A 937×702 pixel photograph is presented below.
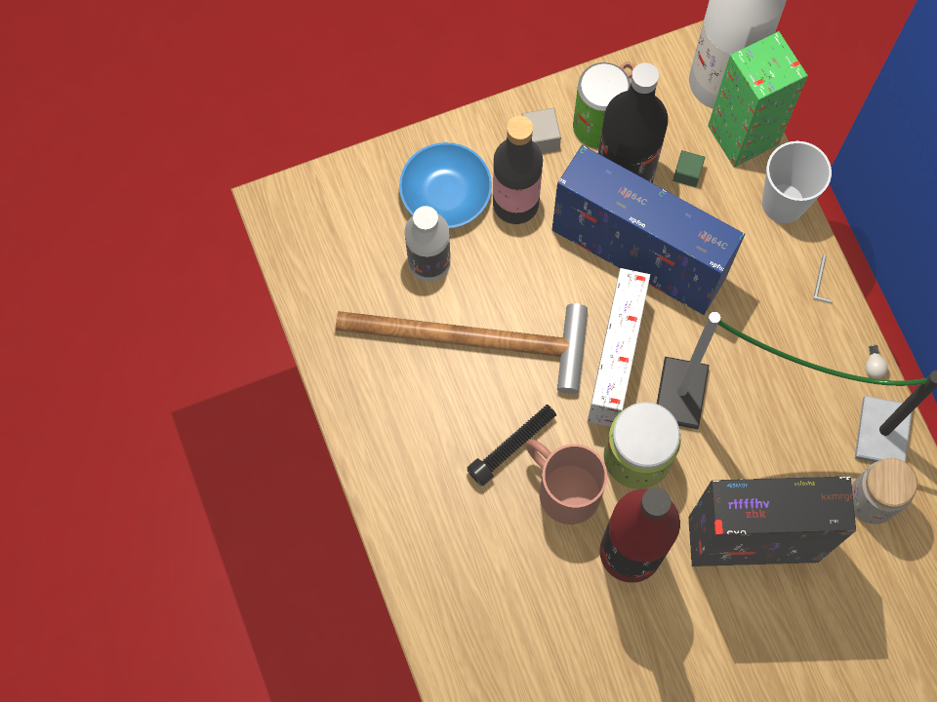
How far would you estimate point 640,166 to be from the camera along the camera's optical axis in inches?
77.97

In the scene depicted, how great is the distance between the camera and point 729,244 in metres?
1.92

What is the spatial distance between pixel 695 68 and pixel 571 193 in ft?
0.94

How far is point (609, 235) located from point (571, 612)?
461 mm

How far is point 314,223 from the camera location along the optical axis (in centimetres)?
210.0

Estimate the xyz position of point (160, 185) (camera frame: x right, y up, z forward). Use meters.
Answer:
(-0.582, 0.312, 3.077)

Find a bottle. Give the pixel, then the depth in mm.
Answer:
[517, 174], 1954 mm

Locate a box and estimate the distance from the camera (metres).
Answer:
[756,98], 1.930 metres

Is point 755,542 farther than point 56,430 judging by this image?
No

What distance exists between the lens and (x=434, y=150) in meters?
2.10

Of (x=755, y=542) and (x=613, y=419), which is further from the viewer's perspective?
(x=613, y=419)

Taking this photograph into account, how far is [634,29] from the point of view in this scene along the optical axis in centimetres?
316.4

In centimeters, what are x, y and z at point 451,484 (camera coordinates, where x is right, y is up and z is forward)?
(-2.1, -16.4, 200.0)

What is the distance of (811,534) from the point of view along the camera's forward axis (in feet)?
5.85

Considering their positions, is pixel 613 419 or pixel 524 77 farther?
pixel 524 77

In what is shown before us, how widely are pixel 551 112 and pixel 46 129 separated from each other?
4.499 feet

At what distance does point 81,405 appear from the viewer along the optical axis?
116.26 inches

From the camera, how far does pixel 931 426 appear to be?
292.9cm

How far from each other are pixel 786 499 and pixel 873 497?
0.17 meters
